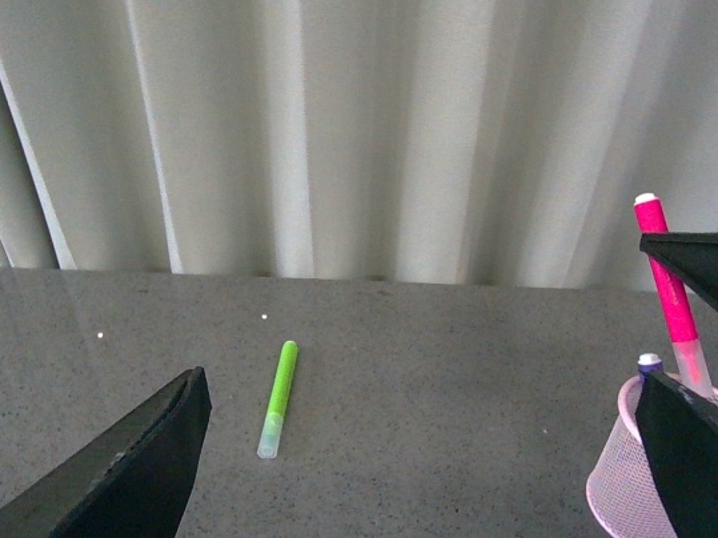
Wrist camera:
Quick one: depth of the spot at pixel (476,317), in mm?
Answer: 601 mm
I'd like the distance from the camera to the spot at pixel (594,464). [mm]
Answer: 429 mm
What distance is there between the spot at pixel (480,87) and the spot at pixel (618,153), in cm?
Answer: 18.2 cm
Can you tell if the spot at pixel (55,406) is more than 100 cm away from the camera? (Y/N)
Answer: N
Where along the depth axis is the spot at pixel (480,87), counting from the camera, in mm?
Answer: 520 mm
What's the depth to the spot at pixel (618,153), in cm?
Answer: 57.6 cm
